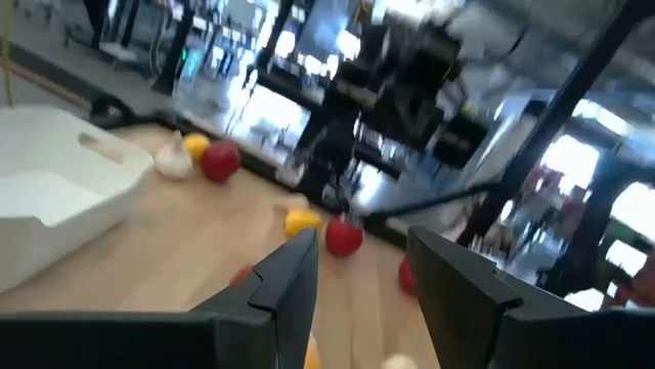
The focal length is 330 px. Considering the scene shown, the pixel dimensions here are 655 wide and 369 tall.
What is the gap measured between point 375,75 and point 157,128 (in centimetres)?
51.9

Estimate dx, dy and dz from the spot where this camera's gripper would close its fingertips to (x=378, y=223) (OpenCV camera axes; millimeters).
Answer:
(99, 63, 647)

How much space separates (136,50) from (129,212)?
490.3 centimetres

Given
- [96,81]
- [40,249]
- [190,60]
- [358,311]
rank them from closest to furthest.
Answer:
[40,249]
[358,311]
[96,81]
[190,60]

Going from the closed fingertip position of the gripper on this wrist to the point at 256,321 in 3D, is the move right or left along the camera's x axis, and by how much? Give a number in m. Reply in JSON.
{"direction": "left", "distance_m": 0.022}

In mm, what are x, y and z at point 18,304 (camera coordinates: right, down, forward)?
(-245, 92, 258)

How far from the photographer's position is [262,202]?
0.628 meters

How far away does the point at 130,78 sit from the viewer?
384.8 centimetres

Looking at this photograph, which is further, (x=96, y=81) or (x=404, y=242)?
(x=96, y=81)

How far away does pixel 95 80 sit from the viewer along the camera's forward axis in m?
3.251

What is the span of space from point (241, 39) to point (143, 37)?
1264 millimetres

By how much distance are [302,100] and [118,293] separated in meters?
1.067

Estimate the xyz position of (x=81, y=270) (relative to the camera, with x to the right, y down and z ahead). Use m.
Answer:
(-0.237, 0.078, 0.312)

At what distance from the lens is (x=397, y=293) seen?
22.20 inches

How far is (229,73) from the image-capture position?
496.3 cm

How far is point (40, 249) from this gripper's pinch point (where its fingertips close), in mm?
295

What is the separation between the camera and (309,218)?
0.555 meters

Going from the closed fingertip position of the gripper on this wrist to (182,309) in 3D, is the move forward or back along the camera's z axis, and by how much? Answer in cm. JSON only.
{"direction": "forward", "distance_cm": 22.0}

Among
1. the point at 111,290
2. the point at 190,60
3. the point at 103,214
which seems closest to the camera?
the point at 111,290

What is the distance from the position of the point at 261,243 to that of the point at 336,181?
1.045 feet

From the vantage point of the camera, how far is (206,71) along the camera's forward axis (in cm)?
483.3

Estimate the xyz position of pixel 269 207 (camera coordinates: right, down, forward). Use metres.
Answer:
(-0.114, 0.037, 0.625)

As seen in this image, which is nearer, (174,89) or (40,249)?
(40,249)

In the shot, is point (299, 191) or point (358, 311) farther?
point (299, 191)

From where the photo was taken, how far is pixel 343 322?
0.430m

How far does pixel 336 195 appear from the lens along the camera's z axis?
779 mm

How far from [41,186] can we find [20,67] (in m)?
3.404
